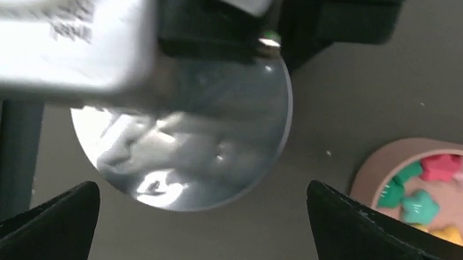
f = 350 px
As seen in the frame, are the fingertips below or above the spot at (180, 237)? The fingertips appear above the spot at (180, 237) in the frame.
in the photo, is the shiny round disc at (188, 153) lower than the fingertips No.
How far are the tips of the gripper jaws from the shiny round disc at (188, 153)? Around 2.2 centimeters, I'd say.
